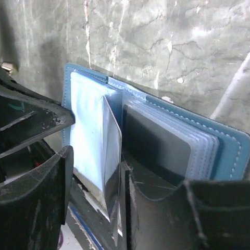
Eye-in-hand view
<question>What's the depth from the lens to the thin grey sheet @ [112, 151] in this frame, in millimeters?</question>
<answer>I'd say 141 millimeters.</answer>
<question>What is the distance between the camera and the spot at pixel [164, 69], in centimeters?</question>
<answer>12.1 centimeters or so.</answer>
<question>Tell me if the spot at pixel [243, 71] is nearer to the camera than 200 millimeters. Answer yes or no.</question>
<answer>Yes.</answer>
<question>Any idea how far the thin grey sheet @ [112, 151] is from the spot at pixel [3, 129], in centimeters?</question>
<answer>12.7 centimeters or so.</answer>
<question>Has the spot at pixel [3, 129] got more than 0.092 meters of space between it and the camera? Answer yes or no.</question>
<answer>Yes.</answer>
